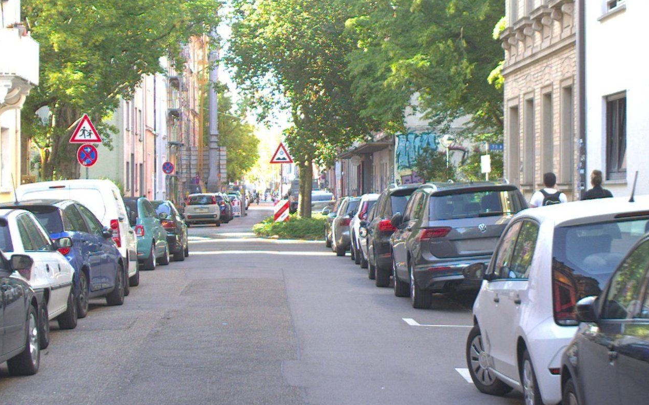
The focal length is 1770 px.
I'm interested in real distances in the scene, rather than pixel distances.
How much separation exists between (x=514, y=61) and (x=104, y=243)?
26268mm

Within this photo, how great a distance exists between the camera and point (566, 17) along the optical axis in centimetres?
3458

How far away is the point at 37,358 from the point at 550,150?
2469cm

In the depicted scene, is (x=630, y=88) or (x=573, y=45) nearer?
(x=630, y=88)

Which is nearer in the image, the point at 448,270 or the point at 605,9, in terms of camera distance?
the point at 448,270

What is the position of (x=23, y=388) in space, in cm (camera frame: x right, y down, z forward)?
(-239, 147, 1399)

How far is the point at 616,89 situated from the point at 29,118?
61.9ft

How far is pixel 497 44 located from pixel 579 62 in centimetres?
1430

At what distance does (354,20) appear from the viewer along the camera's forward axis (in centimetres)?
5826

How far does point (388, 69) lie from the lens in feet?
179

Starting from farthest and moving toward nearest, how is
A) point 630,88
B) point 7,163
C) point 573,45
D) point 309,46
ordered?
point 309,46
point 7,163
point 573,45
point 630,88

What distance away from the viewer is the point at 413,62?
44.2 meters

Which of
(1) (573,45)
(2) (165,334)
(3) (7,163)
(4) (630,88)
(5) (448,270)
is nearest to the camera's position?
(2) (165,334)

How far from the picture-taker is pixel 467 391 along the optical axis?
45.9ft

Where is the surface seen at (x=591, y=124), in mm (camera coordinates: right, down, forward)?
(4834, -1396, 32182)

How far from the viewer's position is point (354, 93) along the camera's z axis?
2330 inches

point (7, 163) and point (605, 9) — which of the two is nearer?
point (605, 9)

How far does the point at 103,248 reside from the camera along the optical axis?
21.9 m

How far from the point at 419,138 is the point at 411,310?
54.8m

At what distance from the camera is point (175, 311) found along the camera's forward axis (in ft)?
71.0

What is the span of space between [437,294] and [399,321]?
2.90 meters

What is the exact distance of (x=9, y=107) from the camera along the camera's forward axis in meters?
40.9

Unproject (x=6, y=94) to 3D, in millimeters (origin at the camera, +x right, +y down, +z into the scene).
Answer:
(-6841, -2318, 37938)
